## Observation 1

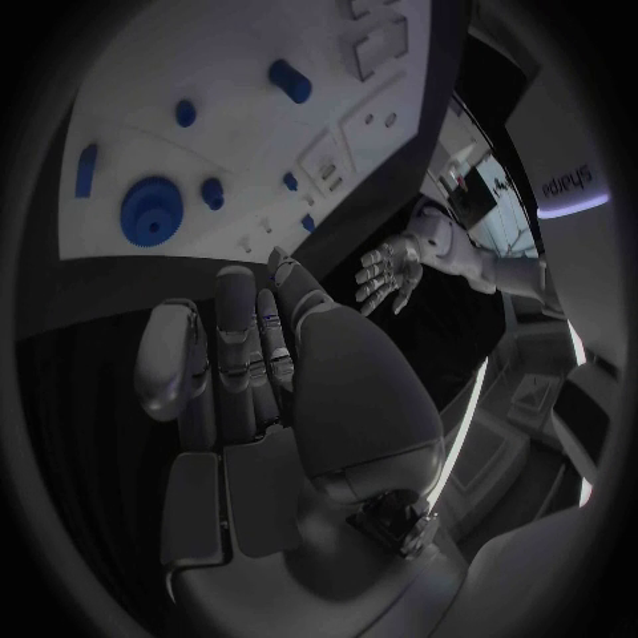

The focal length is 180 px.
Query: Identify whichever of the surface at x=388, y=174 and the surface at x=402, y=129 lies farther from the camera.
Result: The surface at x=388, y=174.
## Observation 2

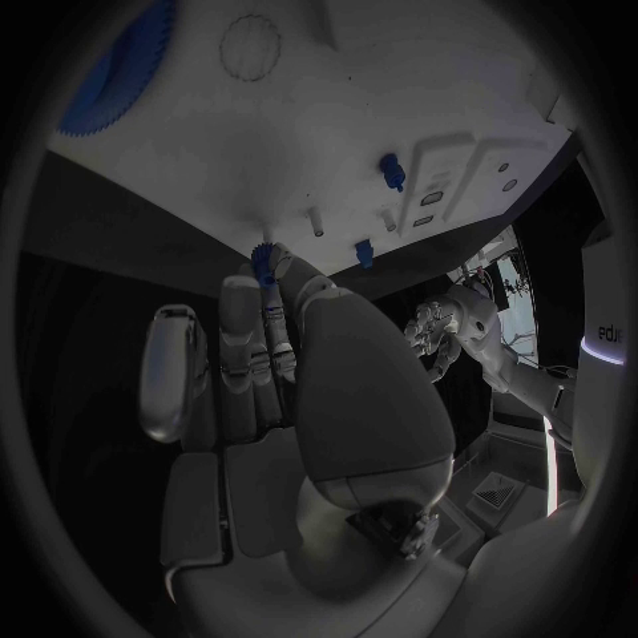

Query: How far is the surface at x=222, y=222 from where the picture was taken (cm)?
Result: 11.5 cm.
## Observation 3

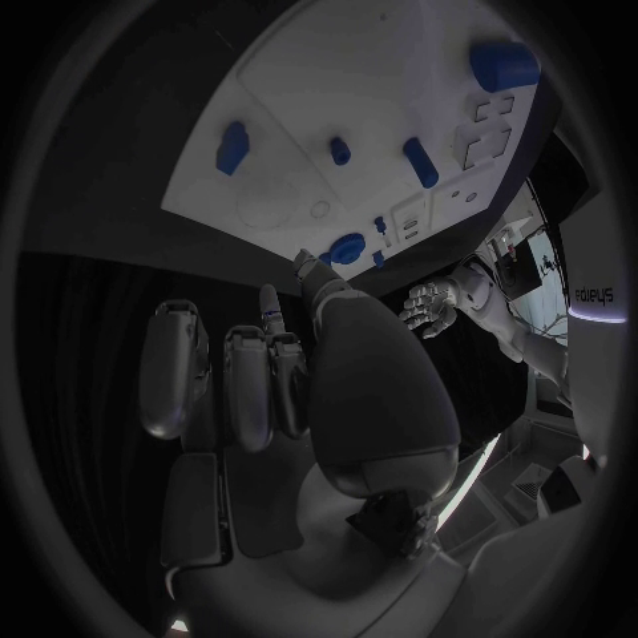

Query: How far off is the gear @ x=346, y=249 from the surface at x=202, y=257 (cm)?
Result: 20.6 cm.
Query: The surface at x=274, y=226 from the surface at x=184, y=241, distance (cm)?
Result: 10.4 cm.
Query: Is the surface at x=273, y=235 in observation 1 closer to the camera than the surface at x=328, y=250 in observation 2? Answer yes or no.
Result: No.
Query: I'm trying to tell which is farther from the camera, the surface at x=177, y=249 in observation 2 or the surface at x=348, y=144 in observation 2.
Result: The surface at x=177, y=249 in observation 2.
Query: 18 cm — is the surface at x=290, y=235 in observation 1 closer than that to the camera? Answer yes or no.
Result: No.
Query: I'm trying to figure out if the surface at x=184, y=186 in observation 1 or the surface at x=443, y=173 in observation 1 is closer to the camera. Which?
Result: The surface at x=184, y=186 in observation 1.
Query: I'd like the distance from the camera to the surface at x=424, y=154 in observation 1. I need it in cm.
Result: 31.7 cm.
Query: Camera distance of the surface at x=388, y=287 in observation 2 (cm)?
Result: 49.6 cm.
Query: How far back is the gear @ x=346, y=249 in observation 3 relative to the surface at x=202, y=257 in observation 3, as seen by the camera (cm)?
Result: 7.8 cm.
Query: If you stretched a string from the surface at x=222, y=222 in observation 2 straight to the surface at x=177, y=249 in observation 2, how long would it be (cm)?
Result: 4.7 cm.
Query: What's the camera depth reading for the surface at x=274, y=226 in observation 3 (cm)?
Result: 19.5 cm.
